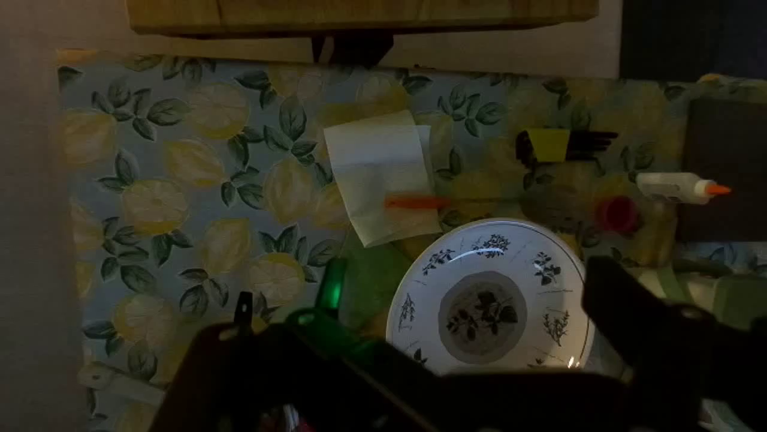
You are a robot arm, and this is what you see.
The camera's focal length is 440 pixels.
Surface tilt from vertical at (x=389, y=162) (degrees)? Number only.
87
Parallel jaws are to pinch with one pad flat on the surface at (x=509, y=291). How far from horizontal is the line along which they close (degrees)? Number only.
89
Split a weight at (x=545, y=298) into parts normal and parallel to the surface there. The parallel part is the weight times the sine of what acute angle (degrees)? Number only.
25
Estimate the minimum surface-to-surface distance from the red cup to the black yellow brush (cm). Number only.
6.7
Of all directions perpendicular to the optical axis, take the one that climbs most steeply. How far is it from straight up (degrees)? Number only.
76
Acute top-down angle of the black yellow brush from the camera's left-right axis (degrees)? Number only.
1
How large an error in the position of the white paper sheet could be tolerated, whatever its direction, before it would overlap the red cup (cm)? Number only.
27.0
